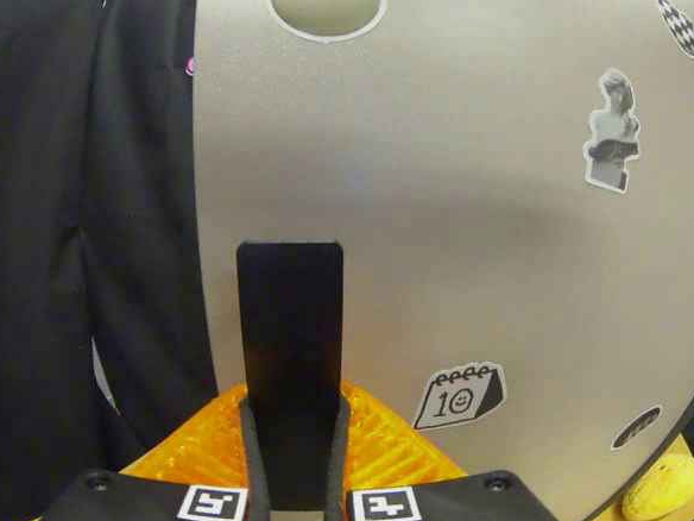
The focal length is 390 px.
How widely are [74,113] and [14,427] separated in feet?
1.99

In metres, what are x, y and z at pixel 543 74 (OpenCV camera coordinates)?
(0.084, -0.083, 0.124)

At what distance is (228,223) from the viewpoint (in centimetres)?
12.8

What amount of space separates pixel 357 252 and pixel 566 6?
0.527 feet

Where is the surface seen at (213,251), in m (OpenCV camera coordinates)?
(-0.047, -0.003, 0.129)

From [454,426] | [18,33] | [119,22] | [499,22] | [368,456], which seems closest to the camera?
[368,456]

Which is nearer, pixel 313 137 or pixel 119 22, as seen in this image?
pixel 313 137

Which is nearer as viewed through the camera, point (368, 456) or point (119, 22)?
point (368, 456)

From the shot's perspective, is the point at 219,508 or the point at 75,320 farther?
the point at 75,320

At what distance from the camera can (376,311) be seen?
0.476 ft

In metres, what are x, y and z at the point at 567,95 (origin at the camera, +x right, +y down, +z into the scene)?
(0.096, -0.074, 0.127)

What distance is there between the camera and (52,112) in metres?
0.42

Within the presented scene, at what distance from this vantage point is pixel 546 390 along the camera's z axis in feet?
0.54

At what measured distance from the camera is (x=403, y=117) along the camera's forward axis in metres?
0.12

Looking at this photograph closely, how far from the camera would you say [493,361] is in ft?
0.51

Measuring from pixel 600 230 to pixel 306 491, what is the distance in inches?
6.60

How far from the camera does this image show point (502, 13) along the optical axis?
116 millimetres

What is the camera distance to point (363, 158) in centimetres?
12.9

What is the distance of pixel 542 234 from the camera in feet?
0.46

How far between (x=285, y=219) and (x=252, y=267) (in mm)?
35

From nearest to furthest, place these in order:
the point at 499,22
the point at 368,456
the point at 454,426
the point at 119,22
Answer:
the point at 368,456 < the point at 499,22 < the point at 454,426 < the point at 119,22

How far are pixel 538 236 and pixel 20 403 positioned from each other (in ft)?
2.26

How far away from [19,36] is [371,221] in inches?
26.67
